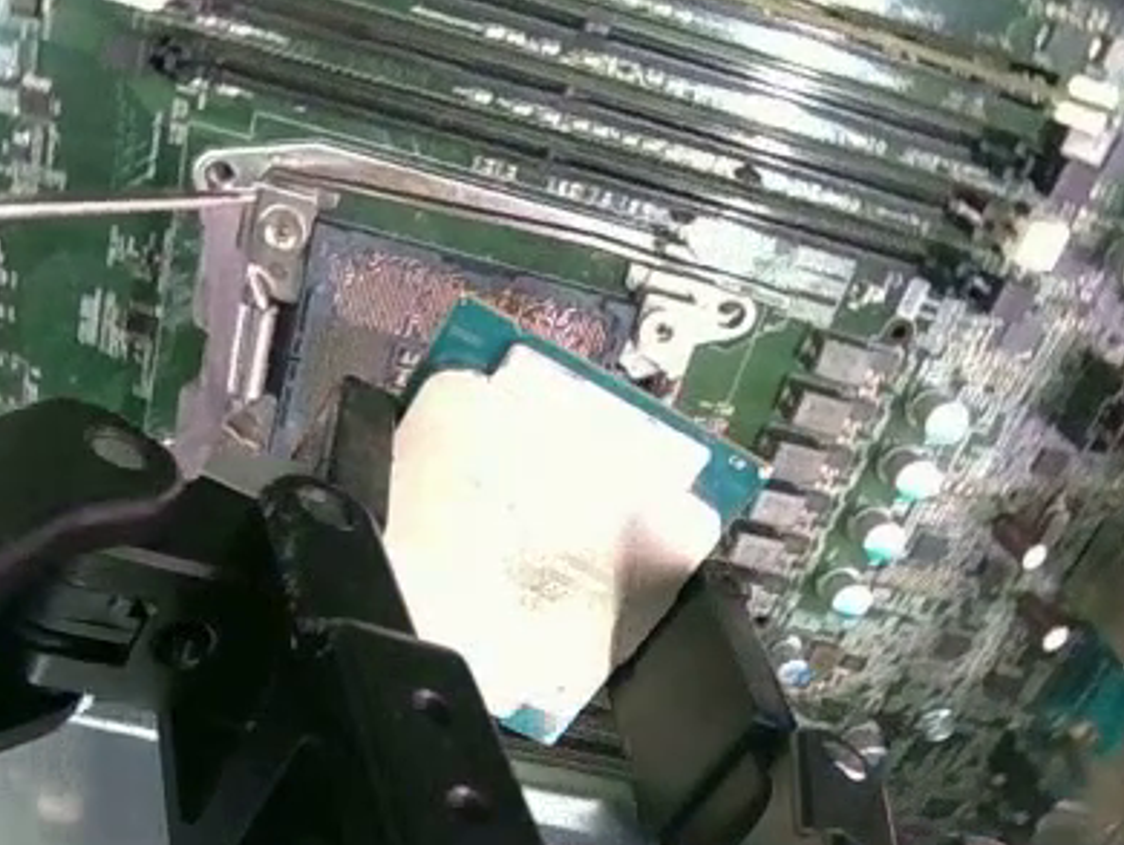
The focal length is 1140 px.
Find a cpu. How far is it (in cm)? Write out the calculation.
Position in the image: (540, 509)
Endpoints: (392, 449), (664, 612)
Apparent size = sqrt((664 - 392)^2 + (612 - 449)^2) = 317 px
Real size: about 4.2 cm
Depth = focal length * real size / apparent size = 1140 * 4.2 / 317 = 15.1 cm
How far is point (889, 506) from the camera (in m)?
0.231
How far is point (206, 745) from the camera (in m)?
0.105
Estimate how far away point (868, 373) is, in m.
0.216
